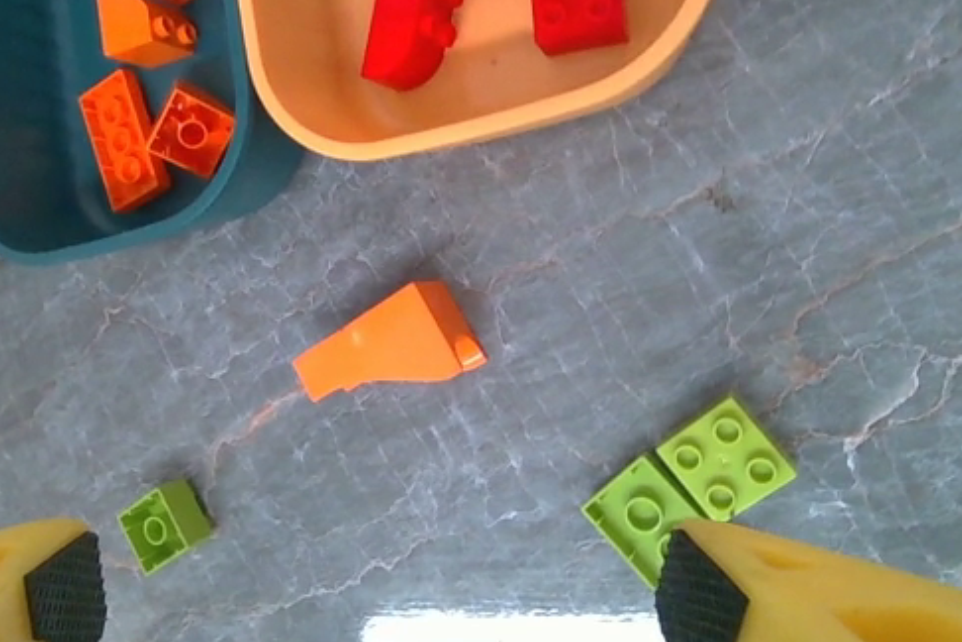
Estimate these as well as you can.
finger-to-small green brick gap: 0.299 m.
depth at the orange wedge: 0.298 m.
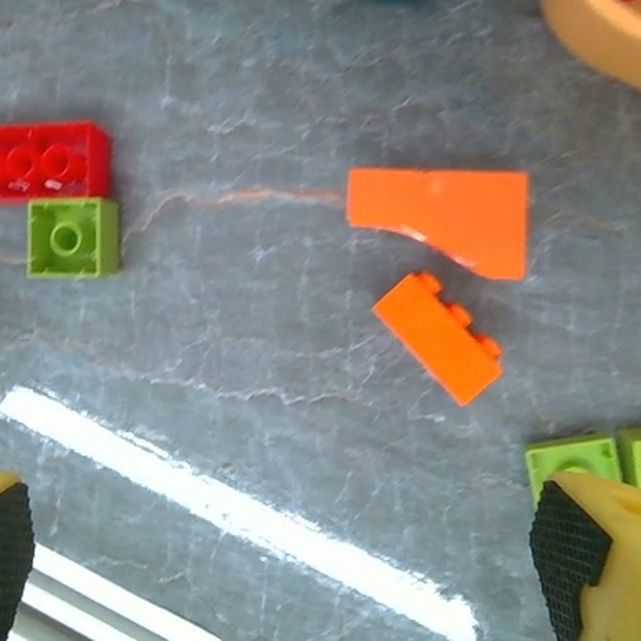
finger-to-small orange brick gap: 0.149 m.
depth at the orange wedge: 0.233 m.
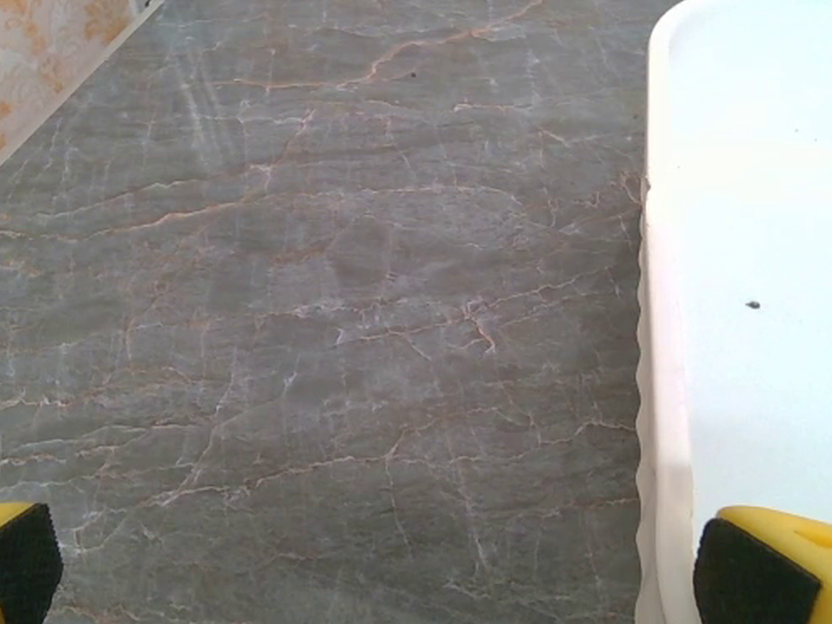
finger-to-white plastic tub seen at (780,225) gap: 0.201 m.
